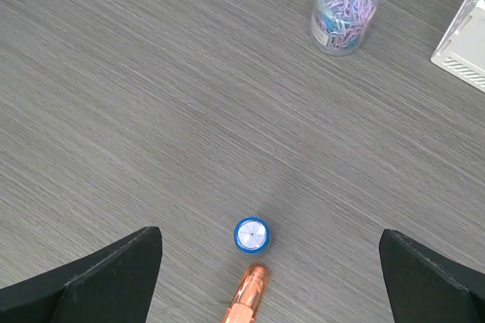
What is the current distance between the fingertips and the orange marker seen at 240,312 (centimetres)? Answer: About 20.1cm.
